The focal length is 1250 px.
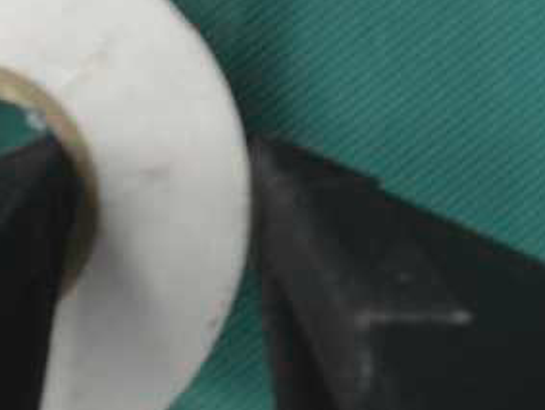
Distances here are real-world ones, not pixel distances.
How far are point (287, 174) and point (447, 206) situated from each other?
2.26 inches

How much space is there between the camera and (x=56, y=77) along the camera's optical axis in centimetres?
15.5

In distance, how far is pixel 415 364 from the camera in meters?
0.086

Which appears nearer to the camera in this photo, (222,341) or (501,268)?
(501,268)

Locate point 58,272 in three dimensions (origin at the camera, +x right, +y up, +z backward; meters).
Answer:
(-0.026, -0.008, -0.150)

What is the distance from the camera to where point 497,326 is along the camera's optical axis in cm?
9.1

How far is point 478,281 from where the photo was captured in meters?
0.100

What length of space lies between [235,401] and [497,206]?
47 mm

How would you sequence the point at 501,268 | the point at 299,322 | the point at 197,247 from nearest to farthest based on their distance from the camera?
the point at 501,268 < the point at 299,322 < the point at 197,247

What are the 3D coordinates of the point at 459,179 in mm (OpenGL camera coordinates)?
(27, 4, -186)

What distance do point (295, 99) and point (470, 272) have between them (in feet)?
0.275

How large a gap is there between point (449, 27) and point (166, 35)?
0.049m

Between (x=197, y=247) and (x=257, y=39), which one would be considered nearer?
(x=197, y=247)

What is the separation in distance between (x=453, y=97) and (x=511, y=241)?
0.074 ft

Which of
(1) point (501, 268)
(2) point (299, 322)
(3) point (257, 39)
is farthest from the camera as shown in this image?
(3) point (257, 39)

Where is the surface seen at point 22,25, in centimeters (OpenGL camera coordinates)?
(-3.1, 2.2, -15.3)

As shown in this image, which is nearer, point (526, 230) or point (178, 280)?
point (178, 280)

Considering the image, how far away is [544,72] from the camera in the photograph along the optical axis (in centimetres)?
18.7

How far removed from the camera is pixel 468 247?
10.9cm

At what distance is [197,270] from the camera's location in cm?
15.8

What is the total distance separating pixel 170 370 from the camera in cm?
15.8

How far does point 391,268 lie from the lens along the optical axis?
104 mm

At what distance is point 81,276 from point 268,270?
0.090 ft
